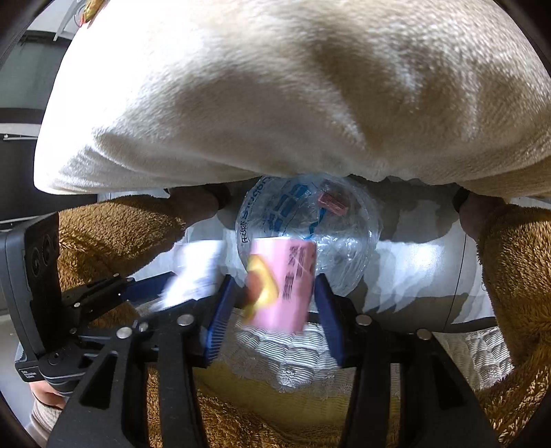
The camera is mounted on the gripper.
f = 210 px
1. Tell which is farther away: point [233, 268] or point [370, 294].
Point [233, 268] sits farther back.
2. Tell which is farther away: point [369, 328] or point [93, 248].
Point [93, 248] sits farther back.
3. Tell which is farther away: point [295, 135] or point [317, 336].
Point [317, 336] sits farther back.
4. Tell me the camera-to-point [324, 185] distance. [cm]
I'd estimate 42.7 centimeters.
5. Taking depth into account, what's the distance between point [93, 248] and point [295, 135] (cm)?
30.6 centimeters
